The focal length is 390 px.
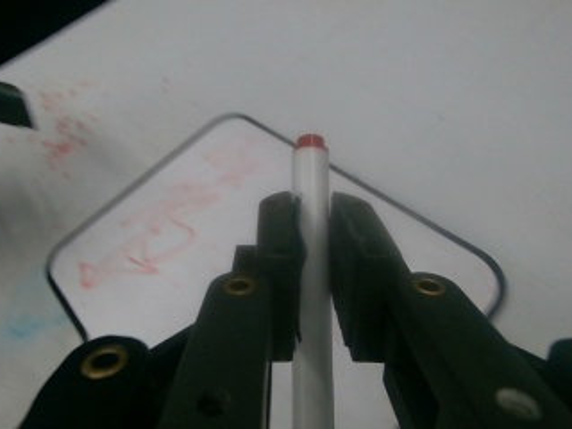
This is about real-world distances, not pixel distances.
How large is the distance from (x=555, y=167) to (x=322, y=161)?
0.538 feet

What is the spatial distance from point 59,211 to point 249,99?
5.93 inches

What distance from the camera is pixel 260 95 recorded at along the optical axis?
0.282 metres

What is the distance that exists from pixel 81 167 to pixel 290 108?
155 millimetres

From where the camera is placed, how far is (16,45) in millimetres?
450

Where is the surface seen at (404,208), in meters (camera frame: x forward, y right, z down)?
(0.200, 0.061, -0.003)

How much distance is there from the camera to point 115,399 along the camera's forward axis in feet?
0.166

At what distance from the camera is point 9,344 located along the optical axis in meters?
0.205

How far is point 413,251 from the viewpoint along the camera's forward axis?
0.187 metres

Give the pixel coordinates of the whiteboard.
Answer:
(428, 269)

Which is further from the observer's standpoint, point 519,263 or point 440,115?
point 440,115

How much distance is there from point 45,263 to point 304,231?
0.666ft

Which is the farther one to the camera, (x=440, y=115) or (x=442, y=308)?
(x=440, y=115)

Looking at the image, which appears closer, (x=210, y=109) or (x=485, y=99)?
(x=485, y=99)

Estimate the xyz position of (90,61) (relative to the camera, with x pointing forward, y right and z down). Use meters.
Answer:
(0.360, -0.184, -0.143)

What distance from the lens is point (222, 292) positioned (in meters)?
0.069

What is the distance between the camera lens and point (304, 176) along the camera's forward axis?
10.0 centimetres

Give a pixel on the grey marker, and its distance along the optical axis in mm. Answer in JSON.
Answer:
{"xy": [313, 222], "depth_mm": 98}

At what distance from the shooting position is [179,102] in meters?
0.297

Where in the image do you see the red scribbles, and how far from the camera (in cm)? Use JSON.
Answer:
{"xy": [151, 233], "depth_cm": 22.4}
